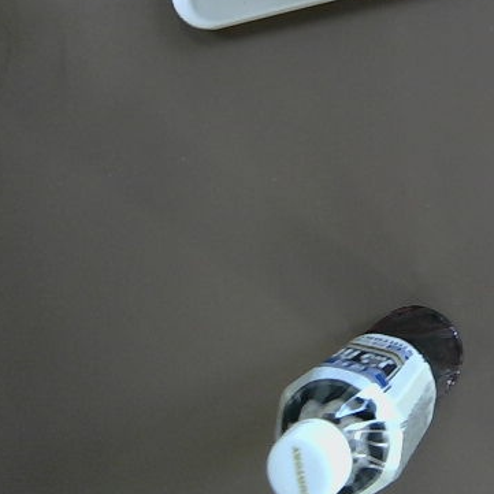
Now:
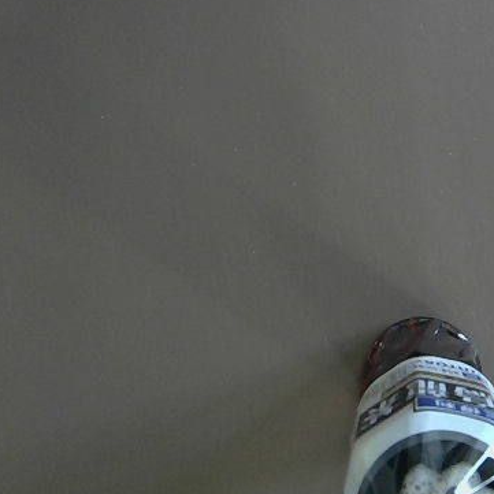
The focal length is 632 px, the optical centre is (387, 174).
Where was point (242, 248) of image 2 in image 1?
[283, 254]
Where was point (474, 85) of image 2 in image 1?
[448, 120]
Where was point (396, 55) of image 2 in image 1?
[387, 100]
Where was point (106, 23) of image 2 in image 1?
[184, 92]
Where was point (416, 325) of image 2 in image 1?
[406, 311]
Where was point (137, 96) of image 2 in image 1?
[208, 144]
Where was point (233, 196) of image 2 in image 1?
[275, 215]
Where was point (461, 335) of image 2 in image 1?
[445, 321]
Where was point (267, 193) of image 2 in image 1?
[298, 213]
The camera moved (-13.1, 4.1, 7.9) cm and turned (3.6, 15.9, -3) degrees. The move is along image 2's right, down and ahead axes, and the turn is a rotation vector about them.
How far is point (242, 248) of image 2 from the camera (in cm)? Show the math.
In image 1: (283, 254)
Lens distortion: small
Without the rotation = (283, 254) rotated by (-3.6, -15.9, 3) degrees = (81, 293)
Disparity in x = 81 - 242 = -161 px
Pixels from centre = 81 - 387 = -306 px
Depth = (focal length × move right - pixels from centre × move ahead) / disparity = (632 × (-13.1) - (-306) × 7.9) / (-161) = (-8279.2 - (-2417.4)) / (-161) = -5861.8 / (-161) = 36.4 cm
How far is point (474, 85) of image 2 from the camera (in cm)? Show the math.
In image 1: (448, 120)
Lens distortion: small
Without the rotation = (448, 120) rotated by (-3.6, -15.9, 3) degrees = (273, 158)
Disparity in x = 273 - 474 = -201 px
Pixels from centre = 273 - 387 = -114 px
Depth = (focal length × move right - pixels from centre × move ahead) / disparity = (632 × (-13.1) - (-114) × 7.9) / (-201) = (-8279.2 - (-900.6)) / (-201) = -7378.6 / (-201) = 36.7 cm
